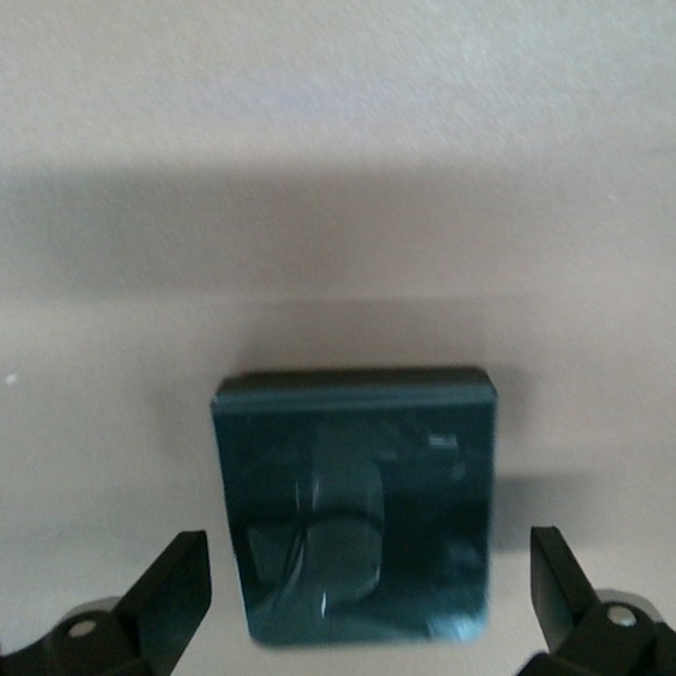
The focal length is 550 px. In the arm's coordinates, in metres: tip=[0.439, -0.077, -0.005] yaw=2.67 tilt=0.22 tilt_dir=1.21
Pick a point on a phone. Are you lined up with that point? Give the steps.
Phone: pixel (354, 502)
Going straight down, the gripper lands at: (370, 538)
Error right in the picture: about -0.002 m
Error up in the picture: about 0.025 m
Picture right, in the arm's axes = (cos(yaw), sin(yaw)) = (cos(2.67), sin(2.67)) = (-0.891, 0.454)
Picture up, in the arm's axes = (-sin(yaw), cos(yaw)) = (-0.454, -0.891)
Move = error right * picture right + error up * picture up = -0.002 * (-0.891, 0.454) + 0.025 * (-0.454, -0.891) = (-0.010, -0.023) m
Goal = tip + move = (0.439, -0.077) + (-0.010, -0.023) = (0.429, -0.100) m
Length of the move = sqrt((-0.010)^2 + (-0.023)^2) = 0.025 m
Lined up (within 0.02 m)? 0.025 >= 0.02, so no
